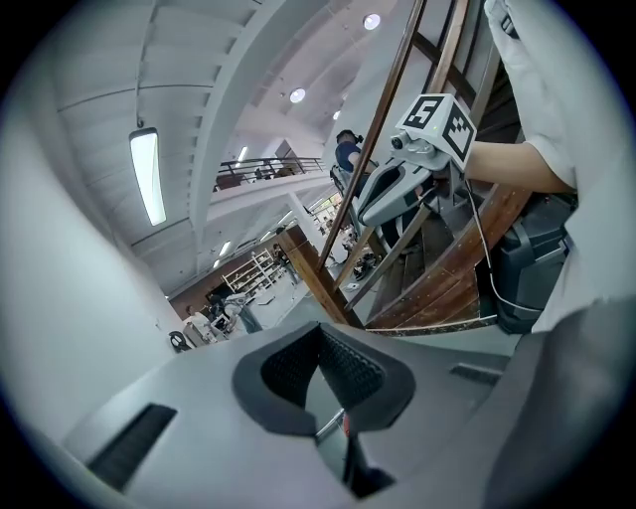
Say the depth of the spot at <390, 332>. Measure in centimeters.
119.9 cm.
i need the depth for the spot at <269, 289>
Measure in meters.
5.589 m.
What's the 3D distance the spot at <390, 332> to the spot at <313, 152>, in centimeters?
710.2 cm.
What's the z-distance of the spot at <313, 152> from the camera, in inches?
235.2 in.
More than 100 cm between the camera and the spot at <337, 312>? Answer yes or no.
Yes.
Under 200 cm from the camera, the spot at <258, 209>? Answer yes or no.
No.
